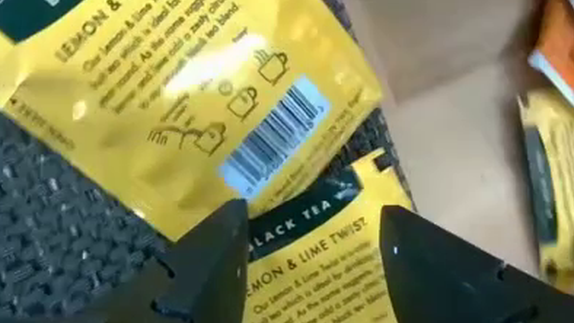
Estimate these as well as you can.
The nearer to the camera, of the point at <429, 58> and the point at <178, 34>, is the point at <178, 34>.
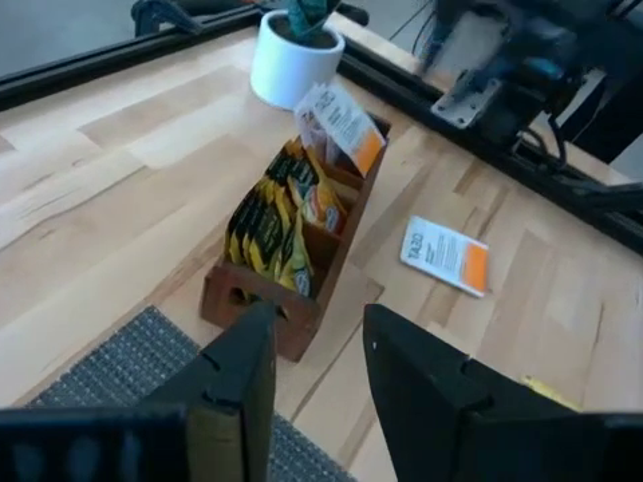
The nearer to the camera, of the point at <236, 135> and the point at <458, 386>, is the point at <458, 386>.
